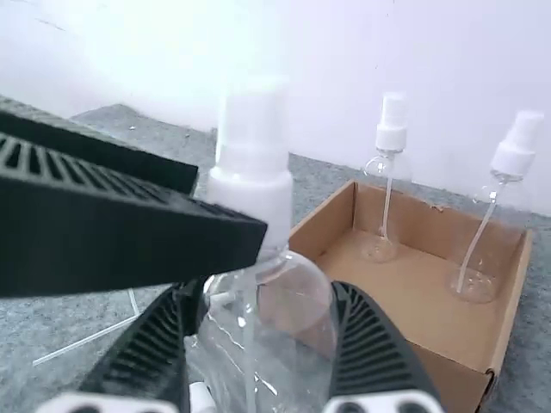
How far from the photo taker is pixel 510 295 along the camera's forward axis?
228 millimetres

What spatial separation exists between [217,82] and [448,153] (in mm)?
318

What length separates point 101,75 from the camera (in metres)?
0.67

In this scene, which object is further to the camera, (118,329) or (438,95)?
(438,95)

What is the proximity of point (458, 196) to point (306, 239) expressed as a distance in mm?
215

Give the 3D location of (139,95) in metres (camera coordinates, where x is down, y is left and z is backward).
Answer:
(-0.180, 0.220, -0.648)

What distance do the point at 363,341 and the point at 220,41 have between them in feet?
1.62

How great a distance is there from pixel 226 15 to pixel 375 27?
192mm

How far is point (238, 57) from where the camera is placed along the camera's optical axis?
1.675 ft

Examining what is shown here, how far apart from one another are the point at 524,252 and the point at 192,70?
473 mm

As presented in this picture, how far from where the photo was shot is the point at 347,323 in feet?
0.35

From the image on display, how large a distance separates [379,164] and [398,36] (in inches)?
6.65

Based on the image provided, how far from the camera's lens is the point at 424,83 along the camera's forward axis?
40.9cm

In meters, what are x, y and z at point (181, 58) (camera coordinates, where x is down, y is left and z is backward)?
(-0.210, 0.131, -0.563)

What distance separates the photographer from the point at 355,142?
0.48m

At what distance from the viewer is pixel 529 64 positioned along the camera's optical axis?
0.35 m

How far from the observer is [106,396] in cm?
7.8

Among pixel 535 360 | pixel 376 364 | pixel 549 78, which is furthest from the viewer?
pixel 549 78

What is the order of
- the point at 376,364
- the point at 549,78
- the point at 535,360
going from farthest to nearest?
the point at 549,78 > the point at 535,360 > the point at 376,364

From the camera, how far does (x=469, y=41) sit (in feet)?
1.22

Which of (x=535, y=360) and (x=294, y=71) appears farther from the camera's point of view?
(x=294, y=71)

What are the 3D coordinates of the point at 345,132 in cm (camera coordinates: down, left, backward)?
(-8.9, -9.1, -48.1)

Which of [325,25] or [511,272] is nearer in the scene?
[511,272]
